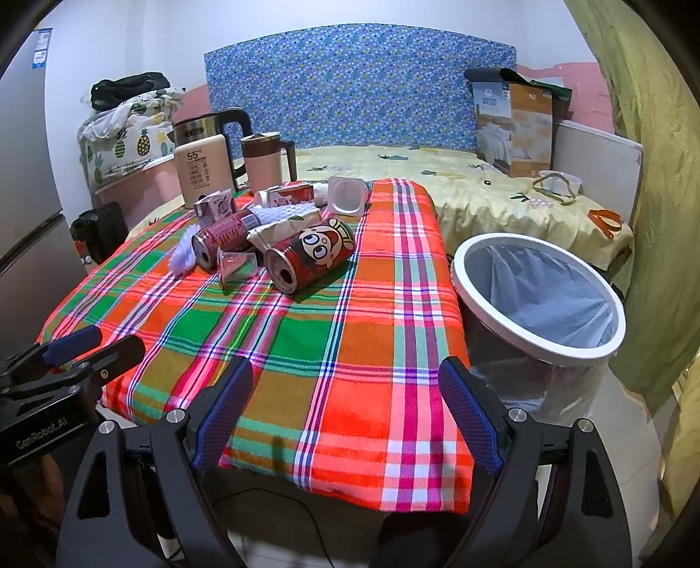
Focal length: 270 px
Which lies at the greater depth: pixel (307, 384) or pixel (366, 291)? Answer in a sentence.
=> I think pixel (366, 291).
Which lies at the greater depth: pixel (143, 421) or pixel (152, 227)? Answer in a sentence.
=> I think pixel (152, 227).
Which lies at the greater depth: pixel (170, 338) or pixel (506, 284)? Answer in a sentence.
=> I think pixel (506, 284).
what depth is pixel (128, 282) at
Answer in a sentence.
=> It's 29.6 cm away.
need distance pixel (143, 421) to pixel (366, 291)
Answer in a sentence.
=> It's about 23.2 cm.
